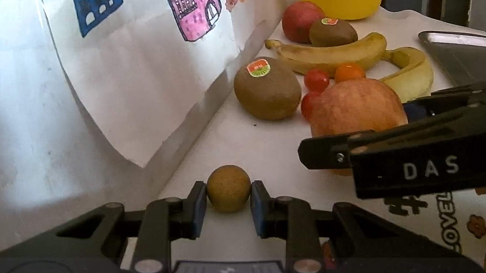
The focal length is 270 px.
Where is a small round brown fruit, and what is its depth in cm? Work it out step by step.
Location: (228, 188)
Edges: (228, 164), (228, 213)
Apparent size = 213 - 164 = 49 px
Physical size ≈ 2.8 cm
Depth = focal length × physical size / apparent size = 270 × 2.8 / 49 = 15.4 cm
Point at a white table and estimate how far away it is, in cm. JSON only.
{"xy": [255, 147], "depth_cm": 20.9}
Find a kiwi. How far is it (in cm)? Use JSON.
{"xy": [266, 89], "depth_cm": 21.5}
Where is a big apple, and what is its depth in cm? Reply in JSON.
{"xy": [359, 107], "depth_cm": 14.1}
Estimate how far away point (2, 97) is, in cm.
7.9
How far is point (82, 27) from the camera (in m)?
0.11
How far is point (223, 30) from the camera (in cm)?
24.2
